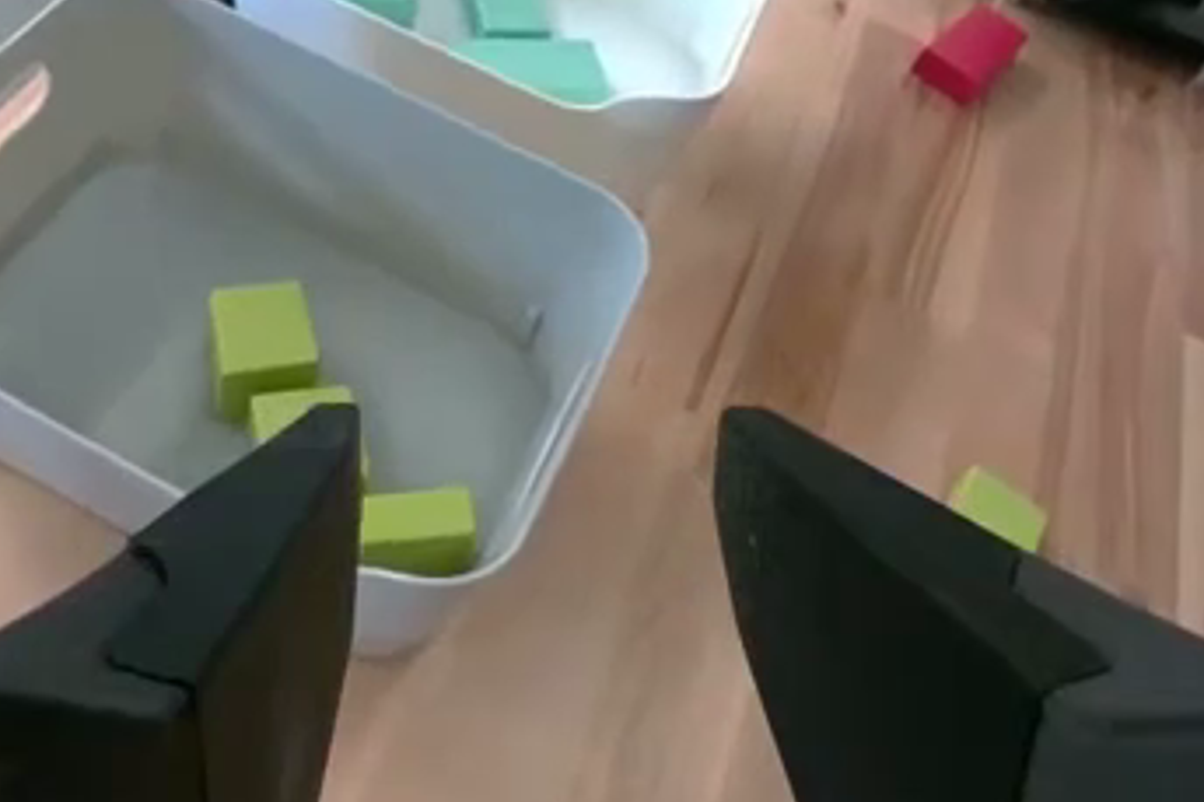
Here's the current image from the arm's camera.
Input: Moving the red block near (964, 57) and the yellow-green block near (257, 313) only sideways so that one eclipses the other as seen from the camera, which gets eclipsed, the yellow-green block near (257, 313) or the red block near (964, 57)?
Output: the red block
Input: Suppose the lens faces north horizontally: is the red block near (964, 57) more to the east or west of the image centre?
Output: east
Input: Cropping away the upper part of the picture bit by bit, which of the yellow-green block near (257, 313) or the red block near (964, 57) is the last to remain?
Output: the yellow-green block
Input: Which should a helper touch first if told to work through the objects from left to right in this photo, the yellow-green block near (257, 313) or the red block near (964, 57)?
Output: the yellow-green block
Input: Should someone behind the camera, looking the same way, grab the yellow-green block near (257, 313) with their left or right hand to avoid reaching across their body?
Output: left
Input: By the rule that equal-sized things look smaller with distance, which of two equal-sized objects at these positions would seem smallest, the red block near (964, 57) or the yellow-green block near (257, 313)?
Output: the red block
